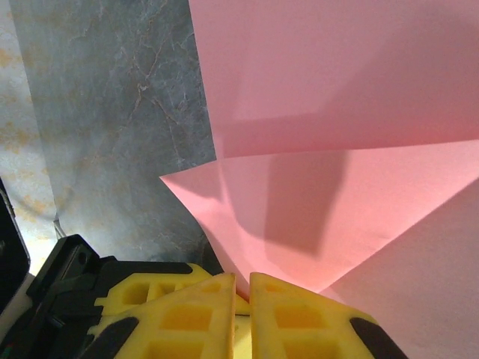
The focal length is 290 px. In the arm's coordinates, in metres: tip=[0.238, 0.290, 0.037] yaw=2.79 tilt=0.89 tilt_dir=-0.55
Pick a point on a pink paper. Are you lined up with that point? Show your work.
Pink paper: pixel (298, 218)
Where the gripper would land if it went straight down: (285, 264)
Offset right in the picture: about 0.004 m
Offset up in the picture: about 0.020 m
Picture right, in the arm's axes = (cos(yaw), sin(yaw)) = (cos(2.79), sin(2.79)) = (-0.939, 0.344)
Picture up, in the arm's axes = (-sin(yaw), cos(yaw)) = (-0.344, -0.939)
Move = offset right * picture right + offset up * picture up = 0.004 * (-0.939, 0.344) + 0.020 * (-0.344, -0.939) = (-0.011, -0.017) m
New position = tip + move = (0.238, 0.290) + (-0.011, -0.017) = (0.227, 0.273) m
Distance to move = sqrt((-0.011)^2 + (-0.017)^2) = 0.02025 m
Lined up (within 0.02 m)? 0.02025 >= 0.02, so no
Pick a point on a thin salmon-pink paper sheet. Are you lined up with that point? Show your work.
Thin salmon-pink paper sheet: pixel (343, 101)
Where the gripper would land if it went straight down: (285, 264)
Offset right in the picture: about 0.016 m
Offset up in the picture: about 0.058 m
Picture right, in the arm's axes = (cos(yaw), sin(yaw)) = (cos(2.79), sin(2.79)) = (-0.939, 0.344)
Picture up, in the arm's axes = (-sin(yaw), cos(yaw)) = (-0.344, -0.939)
Move = offset right * picture right + offset up * picture up = 0.016 * (-0.939, 0.344) + 0.058 * (-0.344, -0.939) = (-0.035, -0.049) m
New position = tip + move = (0.238, 0.290) + (-0.035, -0.049) = (0.203, 0.241) m
Distance to move = sqrt((-0.035)^2 + (-0.049)^2) = 0.060 m
Lined up (within 0.02 m)? 0.060 >= 0.02, so no
